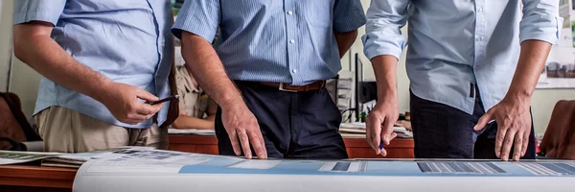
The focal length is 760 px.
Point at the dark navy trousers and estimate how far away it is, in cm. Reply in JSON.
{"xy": [290, 123], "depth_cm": 239.4}
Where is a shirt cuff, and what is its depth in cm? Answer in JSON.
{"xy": [34, 17], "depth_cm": 224.4}
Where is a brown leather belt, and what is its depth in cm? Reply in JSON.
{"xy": [297, 87], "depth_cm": 241.6}
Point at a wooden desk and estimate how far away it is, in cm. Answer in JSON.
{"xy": [352, 146], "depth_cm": 318.6}
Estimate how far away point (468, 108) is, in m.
2.25
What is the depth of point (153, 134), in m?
2.57
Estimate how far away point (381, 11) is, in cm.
235.2
